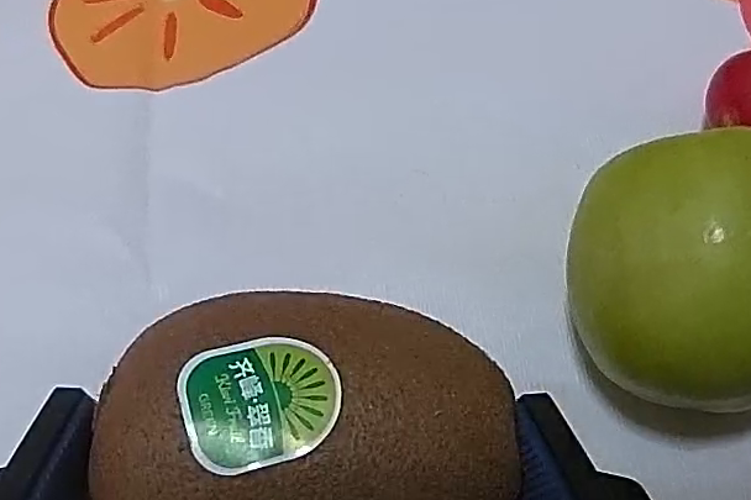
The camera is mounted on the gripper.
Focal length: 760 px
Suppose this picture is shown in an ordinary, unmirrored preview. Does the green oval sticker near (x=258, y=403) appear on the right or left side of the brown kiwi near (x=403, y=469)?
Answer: left
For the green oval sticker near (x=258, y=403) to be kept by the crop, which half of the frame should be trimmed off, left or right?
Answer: right
